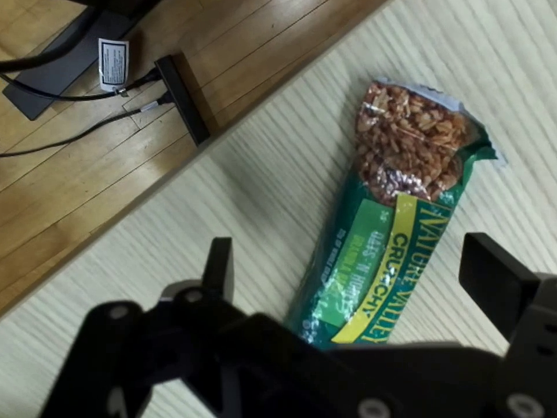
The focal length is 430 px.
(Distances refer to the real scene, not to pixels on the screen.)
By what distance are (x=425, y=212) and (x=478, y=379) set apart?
0.256 ft

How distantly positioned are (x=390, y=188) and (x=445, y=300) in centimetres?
7.6

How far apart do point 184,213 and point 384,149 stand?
0.083m

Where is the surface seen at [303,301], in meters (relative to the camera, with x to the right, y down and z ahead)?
(0.010, 0.038, 0.177)

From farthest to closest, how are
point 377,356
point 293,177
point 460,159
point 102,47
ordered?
point 102,47, point 293,177, point 460,159, point 377,356

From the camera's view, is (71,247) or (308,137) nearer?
(308,137)

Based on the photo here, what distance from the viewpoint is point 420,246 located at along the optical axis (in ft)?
0.526

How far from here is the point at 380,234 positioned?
0.159 metres

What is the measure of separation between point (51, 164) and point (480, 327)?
98.8 centimetres

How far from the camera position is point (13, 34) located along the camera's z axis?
2.888ft

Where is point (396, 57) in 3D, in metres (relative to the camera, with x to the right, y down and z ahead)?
(0.044, -0.057, 0.160)

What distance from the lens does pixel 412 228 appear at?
0.158 m

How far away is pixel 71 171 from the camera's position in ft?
3.183

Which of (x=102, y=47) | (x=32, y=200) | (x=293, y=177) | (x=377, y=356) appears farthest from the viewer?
(x=32, y=200)

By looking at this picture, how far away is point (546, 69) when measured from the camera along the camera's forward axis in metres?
0.166

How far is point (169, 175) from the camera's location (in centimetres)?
18.1

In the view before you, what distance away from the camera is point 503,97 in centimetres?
16.9

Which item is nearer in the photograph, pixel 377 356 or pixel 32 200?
pixel 377 356

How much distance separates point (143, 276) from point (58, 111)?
2.929ft

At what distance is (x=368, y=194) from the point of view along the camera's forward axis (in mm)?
157

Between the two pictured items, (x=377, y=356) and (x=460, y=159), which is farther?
(x=460, y=159)

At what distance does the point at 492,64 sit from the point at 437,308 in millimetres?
108

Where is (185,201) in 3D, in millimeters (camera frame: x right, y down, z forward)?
(-38, -3, 174)
